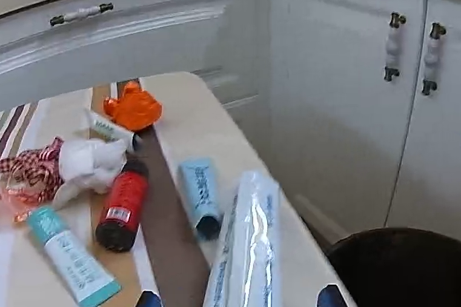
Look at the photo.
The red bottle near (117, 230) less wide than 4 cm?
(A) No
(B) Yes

(B)

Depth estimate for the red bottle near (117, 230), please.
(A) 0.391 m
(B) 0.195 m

(B)

